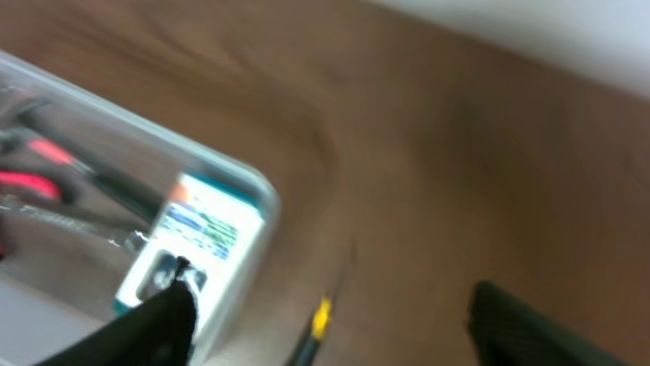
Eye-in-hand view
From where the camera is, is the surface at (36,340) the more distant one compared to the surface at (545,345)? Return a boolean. True
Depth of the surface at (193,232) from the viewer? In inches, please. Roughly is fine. 12 inches
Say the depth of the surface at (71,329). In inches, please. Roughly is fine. 13 inches
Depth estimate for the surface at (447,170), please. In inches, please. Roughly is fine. 13 inches
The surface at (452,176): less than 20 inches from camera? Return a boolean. True
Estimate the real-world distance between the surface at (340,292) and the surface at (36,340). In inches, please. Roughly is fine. 11 inches
